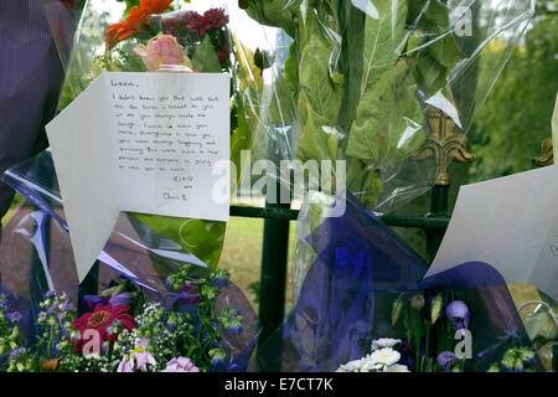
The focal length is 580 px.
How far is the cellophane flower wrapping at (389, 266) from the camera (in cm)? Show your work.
Edge pixels: (262, 344), (529, 344)
Real size ~ 36.3 cm
Size in pixels = 529 - 262 = 267 px
Depth = focal length * real size / size in pixels = 580 * 36.3 / 267 = 78.9 cm
